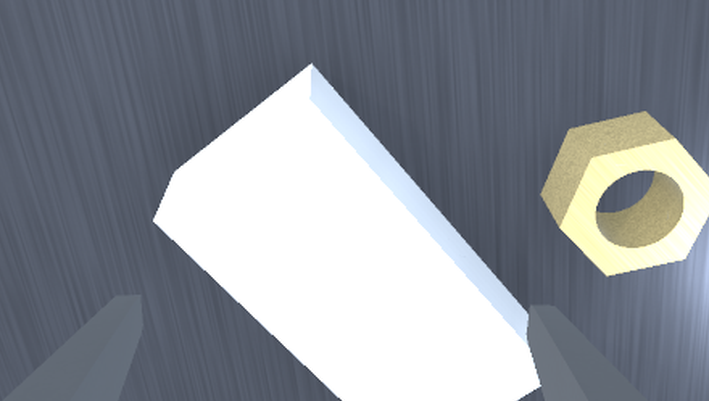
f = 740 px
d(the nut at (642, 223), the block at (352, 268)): 3.5 inches
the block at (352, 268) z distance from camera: 7.9 inches
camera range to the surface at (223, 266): 7.9 inches
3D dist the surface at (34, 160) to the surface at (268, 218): 3.0 inches
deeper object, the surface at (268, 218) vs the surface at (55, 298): the surface at (55, 298)
